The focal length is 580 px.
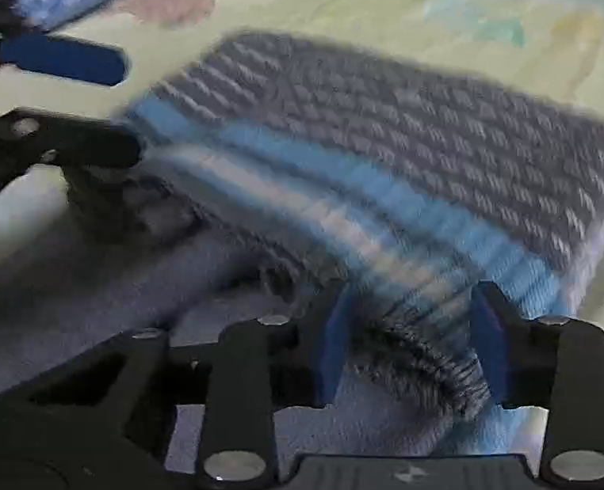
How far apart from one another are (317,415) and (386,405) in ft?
0.065

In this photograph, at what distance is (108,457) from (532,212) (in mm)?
149

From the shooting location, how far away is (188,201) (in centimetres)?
20.3

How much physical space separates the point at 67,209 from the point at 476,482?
0.754 feet

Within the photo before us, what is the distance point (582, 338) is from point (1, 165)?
0.554ft

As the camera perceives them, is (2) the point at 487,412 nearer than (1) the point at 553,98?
Yes

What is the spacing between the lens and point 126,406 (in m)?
0.073

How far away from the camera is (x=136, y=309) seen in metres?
0.193

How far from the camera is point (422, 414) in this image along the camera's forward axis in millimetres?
157

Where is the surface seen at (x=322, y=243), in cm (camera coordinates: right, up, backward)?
(0.6, 0.1, -17.7)

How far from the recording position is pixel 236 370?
0.083 meters

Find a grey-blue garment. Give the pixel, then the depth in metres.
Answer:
(19, 294), 0.211 metres

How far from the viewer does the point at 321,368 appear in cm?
9.1

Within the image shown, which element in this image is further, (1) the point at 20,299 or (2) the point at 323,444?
(1) the point at 20,299

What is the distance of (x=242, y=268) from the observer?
0.193 m

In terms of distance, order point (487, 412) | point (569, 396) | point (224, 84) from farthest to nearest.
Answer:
point (224, 84) > point (487, 412) > point (569, 396)

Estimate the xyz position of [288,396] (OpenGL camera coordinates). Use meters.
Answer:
(-0.003, -0.024, -0.092)

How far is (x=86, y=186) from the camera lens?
231 millimetres
